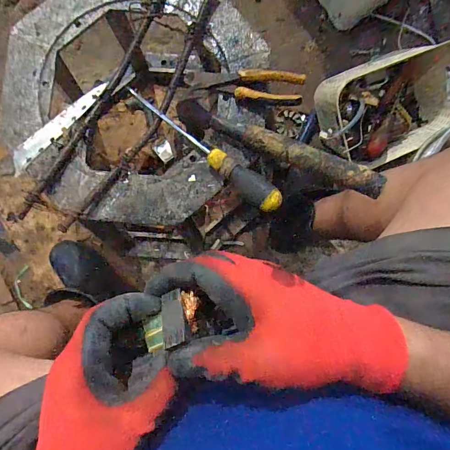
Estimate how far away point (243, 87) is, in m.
0.495
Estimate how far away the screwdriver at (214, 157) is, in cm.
50.4
